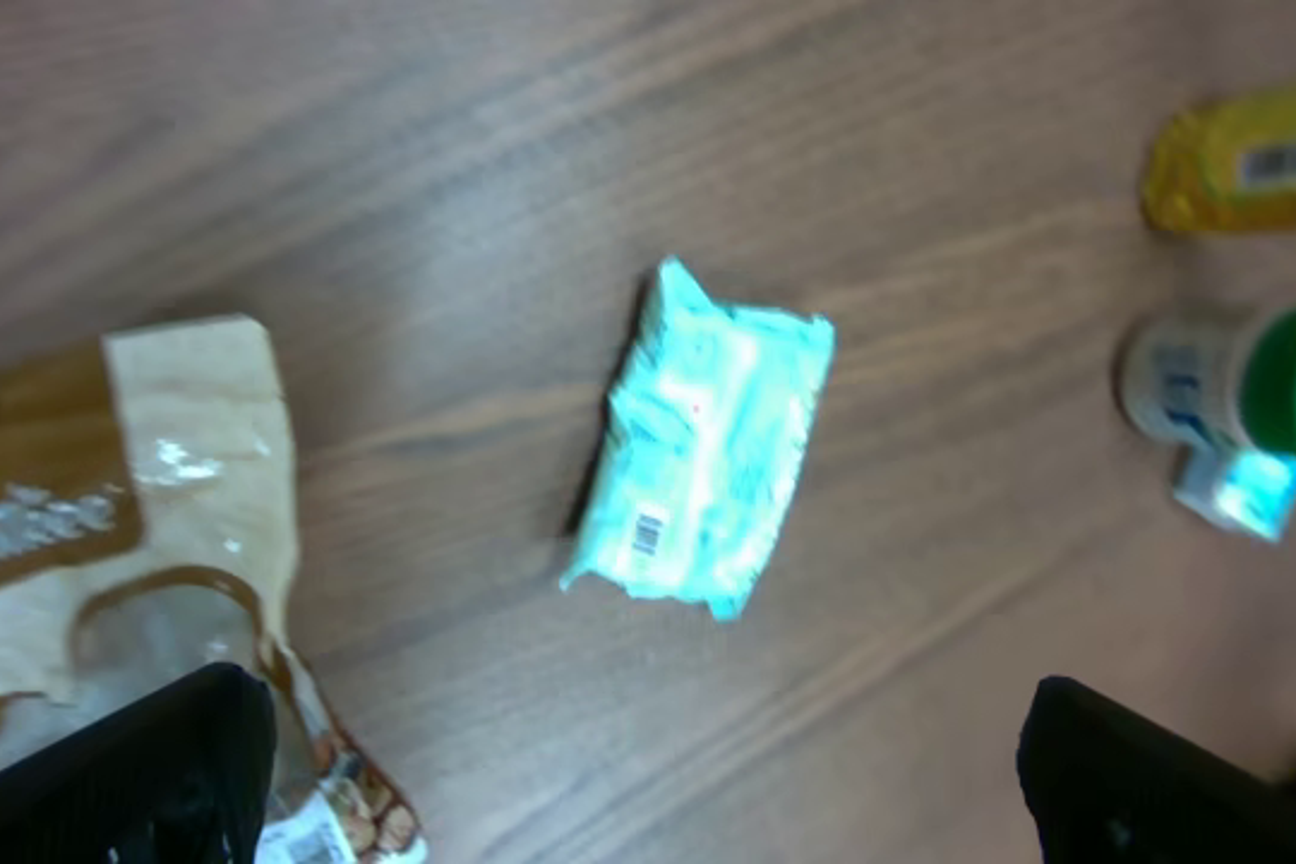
1. What's the depth to the green packet at (714, 399)?
~11.4 inches.
2. From end to end, how long is the green packet at (714, 399)?
~4.5 inches.
3. Guess how far the small yellow bottle at (1278, 159) is from the lens.
~12.3 inches.
4. Tell me the width of the green packet at (714, 399) in the real world.
~2.9 inches.
